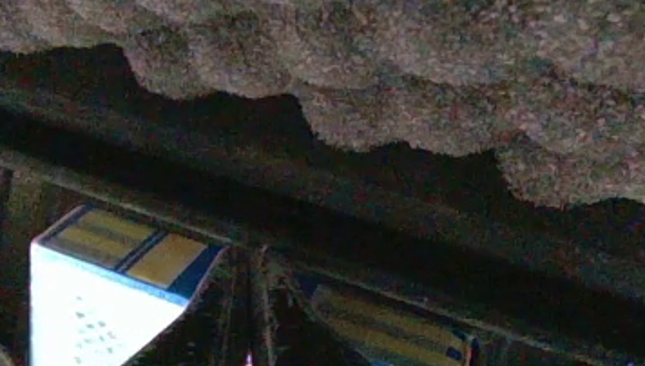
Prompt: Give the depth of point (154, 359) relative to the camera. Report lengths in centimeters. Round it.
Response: 9cm.

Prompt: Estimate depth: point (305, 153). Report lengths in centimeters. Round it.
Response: 14cm.

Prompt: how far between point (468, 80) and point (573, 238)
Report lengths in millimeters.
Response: 52mm.

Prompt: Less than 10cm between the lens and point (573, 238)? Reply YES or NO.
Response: NO.

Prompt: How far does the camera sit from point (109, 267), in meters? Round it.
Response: 0.15m.

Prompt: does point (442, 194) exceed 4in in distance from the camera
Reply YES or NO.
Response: YES.

